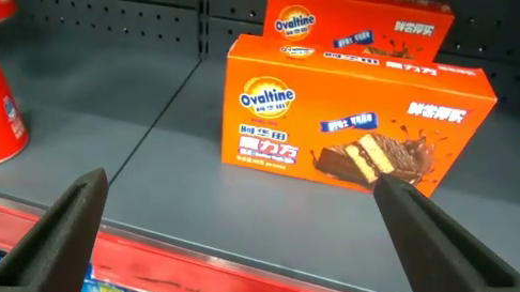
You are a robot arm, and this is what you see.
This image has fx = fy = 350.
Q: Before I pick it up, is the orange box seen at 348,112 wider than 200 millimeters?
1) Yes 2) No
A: 2
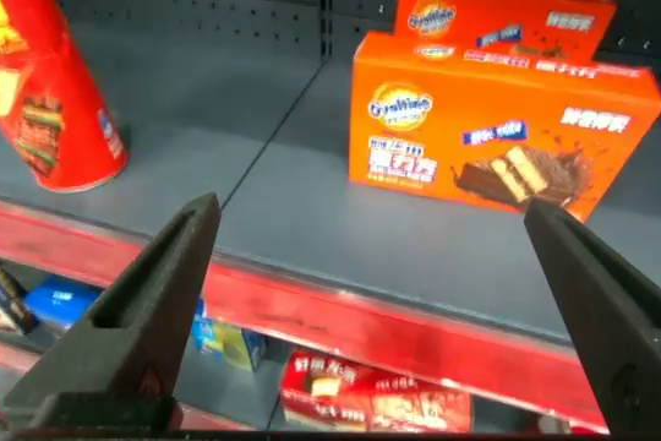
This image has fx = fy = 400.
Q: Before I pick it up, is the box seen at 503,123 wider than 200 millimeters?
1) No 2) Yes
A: 1
